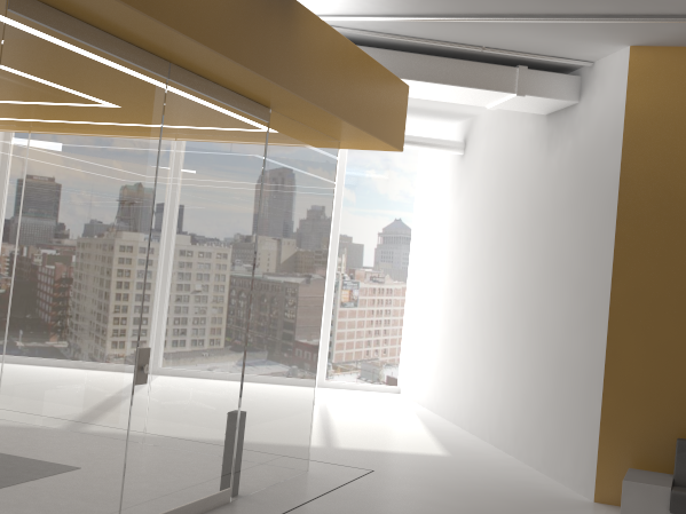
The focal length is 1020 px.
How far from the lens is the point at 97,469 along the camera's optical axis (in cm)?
655

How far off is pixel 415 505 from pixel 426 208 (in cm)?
881

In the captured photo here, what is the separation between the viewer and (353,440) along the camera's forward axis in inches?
484

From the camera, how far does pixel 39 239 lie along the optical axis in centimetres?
575

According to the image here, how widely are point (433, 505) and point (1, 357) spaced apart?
4.74 m

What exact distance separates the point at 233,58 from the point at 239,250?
1978 millimetres

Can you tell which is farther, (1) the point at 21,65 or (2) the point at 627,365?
(2) the point at 627,365

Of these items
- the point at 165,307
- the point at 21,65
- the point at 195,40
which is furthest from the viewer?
the point at 165,307

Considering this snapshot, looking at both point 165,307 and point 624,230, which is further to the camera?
point 624,230

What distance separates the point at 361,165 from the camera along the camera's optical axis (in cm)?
1780

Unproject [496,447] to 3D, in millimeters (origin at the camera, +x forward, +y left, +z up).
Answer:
(12807, -1914, -2366)

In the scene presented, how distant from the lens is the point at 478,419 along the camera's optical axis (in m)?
13.6

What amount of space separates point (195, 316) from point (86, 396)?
1.41 m

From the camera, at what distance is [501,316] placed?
1309 cm

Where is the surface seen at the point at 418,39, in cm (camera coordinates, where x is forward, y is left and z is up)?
(1056, -79, 228)

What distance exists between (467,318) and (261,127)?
6802 mm

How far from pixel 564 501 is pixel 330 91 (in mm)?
4558

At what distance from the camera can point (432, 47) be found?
35.8 ft

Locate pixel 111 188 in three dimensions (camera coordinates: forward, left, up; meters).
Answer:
(6.39, 1.46, 0.44)

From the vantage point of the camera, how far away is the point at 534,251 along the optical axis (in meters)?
12.1

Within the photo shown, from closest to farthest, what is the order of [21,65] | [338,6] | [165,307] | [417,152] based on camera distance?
[21,65], [165,307], [338,6], [417,152]

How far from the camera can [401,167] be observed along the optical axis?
58.8ft

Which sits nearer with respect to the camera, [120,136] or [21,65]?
[21,65]
